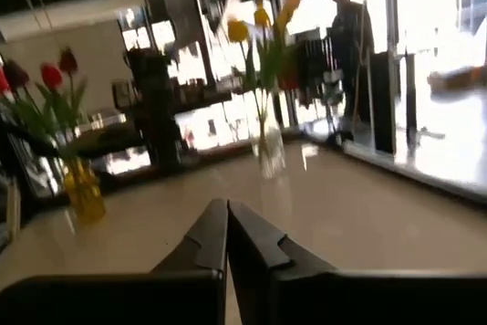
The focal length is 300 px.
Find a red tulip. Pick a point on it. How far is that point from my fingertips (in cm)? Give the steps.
Where the fingertips would meet: at (231, 211), depth ≈ 10.9 cm
Red tulip: at (49, 72), depth ≈ 49.8 cm
Ahead = object depth - fingertip depth = 49.8 - 10.9 = 38.9 cm
Right of the fingertips ≈ -26.9 cm
Down from the fingertips ≈ -16.8 cm
Distance = √(ahead² + right² + down²) = √(38.9² + (-26.9)² + (-16.8)²) = 50.2 cm
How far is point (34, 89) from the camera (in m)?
0.516
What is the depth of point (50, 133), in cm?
56.0
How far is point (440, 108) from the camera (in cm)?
348.6
